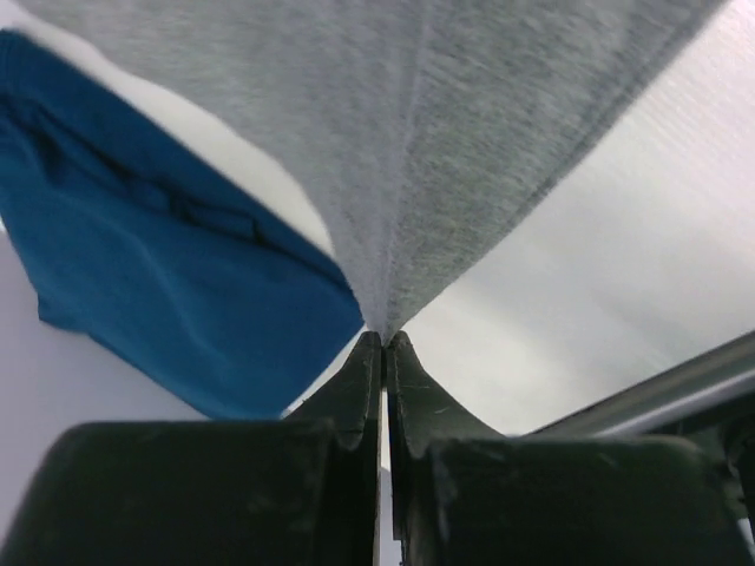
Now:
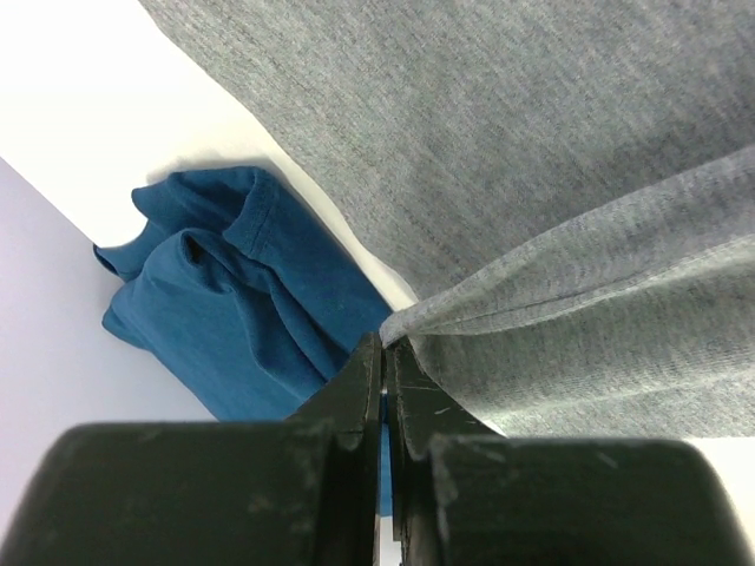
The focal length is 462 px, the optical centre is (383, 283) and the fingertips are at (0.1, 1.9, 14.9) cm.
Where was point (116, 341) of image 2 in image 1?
[49, 329]
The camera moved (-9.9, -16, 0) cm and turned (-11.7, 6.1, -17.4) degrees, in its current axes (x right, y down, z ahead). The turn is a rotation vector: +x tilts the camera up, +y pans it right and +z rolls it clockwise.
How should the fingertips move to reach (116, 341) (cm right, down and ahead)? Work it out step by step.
In image 1: (49, 329)
Lens distortion: small
Without the rotation = (49, 329) rotated by (11.7, -6.1, 17.4) degrees = (-25, 113)
Disparity in y = 113 − 341 = -228 px
Pixels from centre = 113 − 283 = -170 px
Depth = (focal length × move down − pixels from centre × move ahead) ÷ disparity = (462 × (-16) − (-170) × 0) ÷ (-228) = (-7392 − 0) ÷ (-228) = -7392 ÷ (-228) = 32.4 cm
Right of the camera ≈ -19.0 cm
Down from the camera ≈ 4.1 cm
Offset = (right, down, depth) − fingertips = (-19.0, 4.1, 32.4) − (0.1, 1.9, 14.9) = (-19.1, 2.2, 17.5) cm
Between the fingers? no
